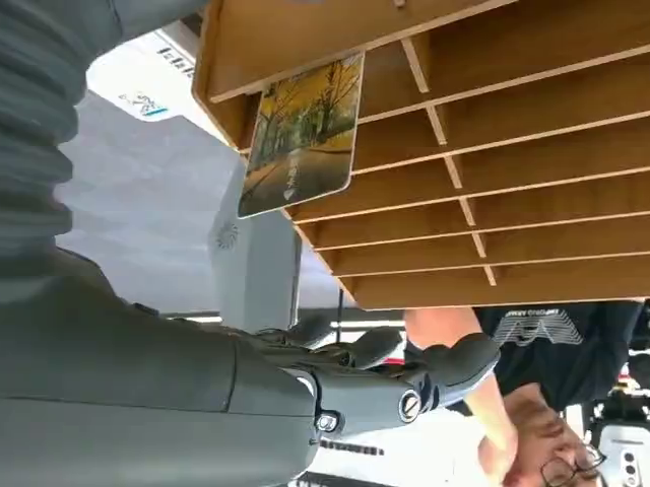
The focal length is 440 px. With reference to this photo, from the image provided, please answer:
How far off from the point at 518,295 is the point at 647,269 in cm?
6.6

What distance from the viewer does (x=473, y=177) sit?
0.647 feet

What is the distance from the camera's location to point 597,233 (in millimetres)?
204

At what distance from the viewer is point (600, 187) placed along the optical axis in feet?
0.615

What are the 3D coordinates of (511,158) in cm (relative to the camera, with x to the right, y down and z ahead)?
(8.4, -3.8, 19.0)

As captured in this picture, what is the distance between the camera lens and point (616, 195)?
7.17 inches

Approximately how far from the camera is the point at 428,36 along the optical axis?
17.2 cm

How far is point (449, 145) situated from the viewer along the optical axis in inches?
7.14

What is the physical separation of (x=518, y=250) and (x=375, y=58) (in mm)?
120

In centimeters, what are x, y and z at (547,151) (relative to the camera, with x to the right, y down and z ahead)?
(9.6, -4.0, 18.2)

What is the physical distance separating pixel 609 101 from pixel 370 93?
0.301 ft

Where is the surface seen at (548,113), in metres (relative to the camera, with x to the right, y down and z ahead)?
(0.087, -0.051, 0.163)

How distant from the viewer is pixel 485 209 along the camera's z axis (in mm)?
214

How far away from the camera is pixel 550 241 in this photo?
0.707ft

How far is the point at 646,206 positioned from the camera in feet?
0.573
